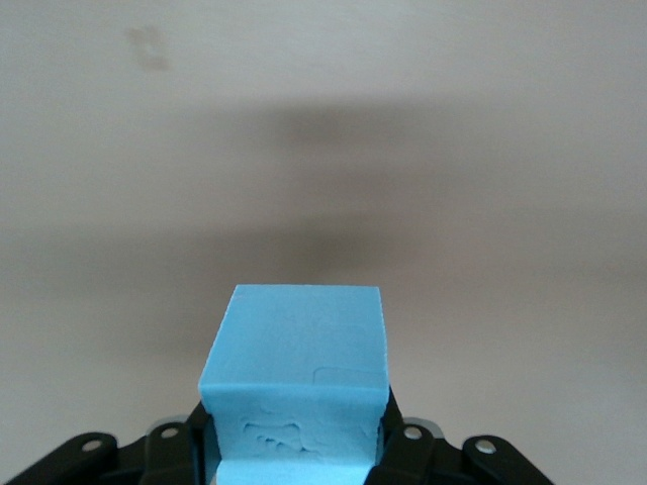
distance from camera to the blue block located at (297, 379)	0.124 metres
closer one (point (189, 364), point (68, 108))	point (68, 108)
distance camera to point (608, 106)	0.296 metres
closer one (point (371, 456), point (572, 297))	point (371, 456)
